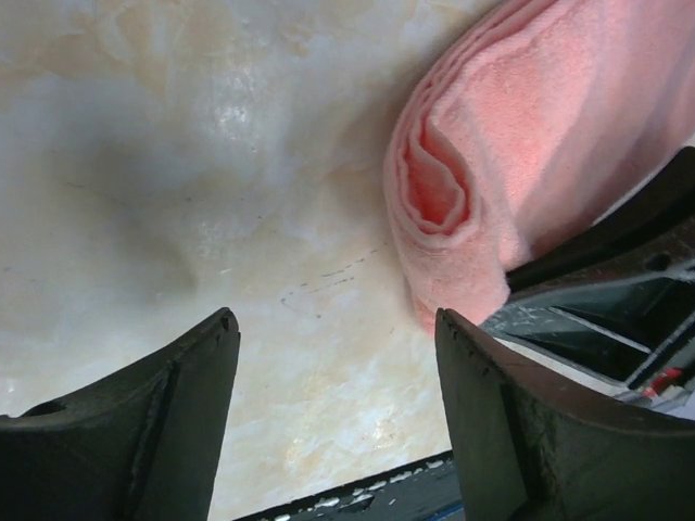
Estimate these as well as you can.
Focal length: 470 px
1. What is the depth value of the surface at (x=10, y=208)?
about 11.6 cm
2. Could you estimate how far the surface at (x=430, y=268) is from the camera?
about 18.7 cm
3. Can you tell if the surface at (x=514, y=154) is closer to the camera than the surface at (x=153, y=334)? Return a boolean.
false
